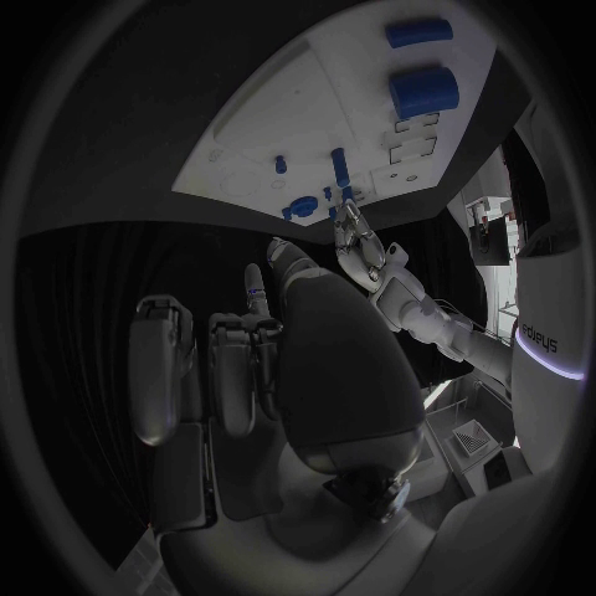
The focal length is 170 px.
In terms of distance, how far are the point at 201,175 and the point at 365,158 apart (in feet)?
0.781

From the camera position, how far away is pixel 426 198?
14.29 inches

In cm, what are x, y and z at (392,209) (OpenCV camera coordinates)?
(31.6, -22.6, 44.9)

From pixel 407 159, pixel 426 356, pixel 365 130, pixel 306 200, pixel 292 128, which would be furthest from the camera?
pixel 426 356

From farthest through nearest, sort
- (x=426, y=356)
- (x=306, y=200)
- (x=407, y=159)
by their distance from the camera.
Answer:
(x=426, y=356) → (x=306, y=200) → (x=407, y=159)

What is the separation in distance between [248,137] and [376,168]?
0.720ft

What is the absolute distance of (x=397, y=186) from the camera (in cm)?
28.7

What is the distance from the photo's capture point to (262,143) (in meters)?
0.144

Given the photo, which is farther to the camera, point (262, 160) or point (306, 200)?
point (306, 200)

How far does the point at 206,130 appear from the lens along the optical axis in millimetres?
124

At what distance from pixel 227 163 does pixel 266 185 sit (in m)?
0.083

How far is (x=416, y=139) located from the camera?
13.8cm

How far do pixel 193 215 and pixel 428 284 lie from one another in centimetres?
154.5

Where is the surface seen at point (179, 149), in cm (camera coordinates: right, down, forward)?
(-12.9, -13.3, 13.2)

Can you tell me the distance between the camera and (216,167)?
0.173 metres

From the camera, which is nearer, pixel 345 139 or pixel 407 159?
pixel 345 139

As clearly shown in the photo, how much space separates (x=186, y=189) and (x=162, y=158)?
6.4cm

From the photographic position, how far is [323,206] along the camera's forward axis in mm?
379

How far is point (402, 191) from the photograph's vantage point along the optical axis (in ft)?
1.041

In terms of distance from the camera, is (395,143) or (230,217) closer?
(395,143)

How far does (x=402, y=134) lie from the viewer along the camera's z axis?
13.7 centimetres

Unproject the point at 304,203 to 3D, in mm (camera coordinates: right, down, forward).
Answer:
(22, -153, 315)

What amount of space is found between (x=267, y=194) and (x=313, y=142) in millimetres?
139
